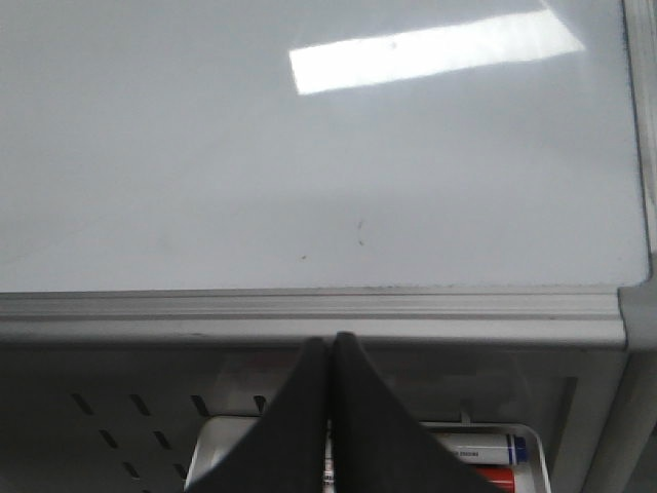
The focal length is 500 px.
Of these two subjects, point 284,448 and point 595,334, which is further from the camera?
point 595,334

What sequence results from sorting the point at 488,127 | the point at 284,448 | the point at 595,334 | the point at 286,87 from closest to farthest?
1. the point at 284,448
2. the point at 595,334
3. the point at 488,127
4. the point at 286,87

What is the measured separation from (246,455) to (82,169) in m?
0.185

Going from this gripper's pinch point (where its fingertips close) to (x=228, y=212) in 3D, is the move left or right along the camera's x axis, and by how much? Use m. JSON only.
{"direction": "left", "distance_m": 0.043}

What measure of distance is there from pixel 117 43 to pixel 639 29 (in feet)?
0.676

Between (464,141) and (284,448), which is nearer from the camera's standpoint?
(284,448)

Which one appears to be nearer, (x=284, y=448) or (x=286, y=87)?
(x=284, y=448)

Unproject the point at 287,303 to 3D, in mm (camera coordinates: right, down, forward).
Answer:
(-17, 26, 190)

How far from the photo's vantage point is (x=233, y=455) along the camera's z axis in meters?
0.070

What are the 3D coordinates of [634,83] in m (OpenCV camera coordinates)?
(0.103, -0.052, 0.172)

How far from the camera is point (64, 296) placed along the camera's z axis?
8.21 inches

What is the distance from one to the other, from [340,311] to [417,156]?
0.066 meters

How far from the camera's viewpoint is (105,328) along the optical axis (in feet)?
0.654

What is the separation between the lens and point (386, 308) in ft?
0.589

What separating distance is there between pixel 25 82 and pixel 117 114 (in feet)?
0.159

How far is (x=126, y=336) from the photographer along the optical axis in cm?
19.7

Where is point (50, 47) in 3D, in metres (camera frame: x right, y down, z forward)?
(-0.126, -0.084, 0.227)

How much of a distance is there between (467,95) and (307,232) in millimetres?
80

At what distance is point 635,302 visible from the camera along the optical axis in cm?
16.2

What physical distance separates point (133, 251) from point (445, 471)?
0.576 ft

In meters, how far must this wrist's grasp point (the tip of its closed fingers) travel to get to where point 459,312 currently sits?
0.070

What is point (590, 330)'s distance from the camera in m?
0.163

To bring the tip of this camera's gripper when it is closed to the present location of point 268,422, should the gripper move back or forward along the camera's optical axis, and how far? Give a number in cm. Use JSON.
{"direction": "back", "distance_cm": 3.9}

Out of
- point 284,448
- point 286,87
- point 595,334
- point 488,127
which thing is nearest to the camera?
point 284,448

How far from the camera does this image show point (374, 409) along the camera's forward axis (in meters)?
0.082

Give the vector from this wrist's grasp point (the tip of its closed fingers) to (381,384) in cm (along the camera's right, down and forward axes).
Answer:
(0.8, -0.5, -2.7)

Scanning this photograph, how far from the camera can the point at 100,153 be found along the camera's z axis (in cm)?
21.7
